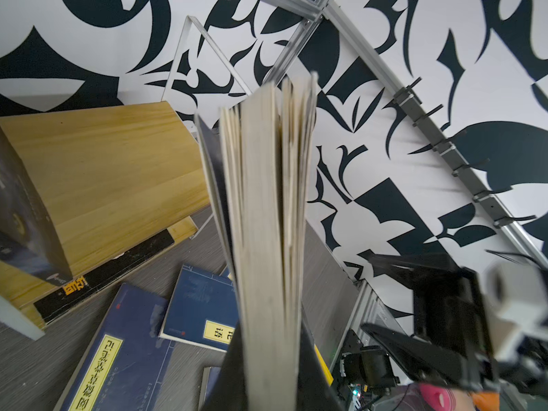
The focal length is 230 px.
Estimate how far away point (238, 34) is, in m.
0.55
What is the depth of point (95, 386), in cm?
33.6
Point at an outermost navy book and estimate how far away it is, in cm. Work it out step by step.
Location: (117, 378)
Endpoints: (90, 344), (161, 383)
Apparent size = √((161 - 90)² + (383 - 344)²) = 81 px
Real size ≈ 13.0 cm
Distance from the camera = focal length · real size / apparent size = 230 · 13.0 / 81 = 36.9 cm
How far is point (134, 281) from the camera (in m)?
0.45
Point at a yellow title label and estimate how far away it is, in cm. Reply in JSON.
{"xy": [87, 393], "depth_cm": 32.7}
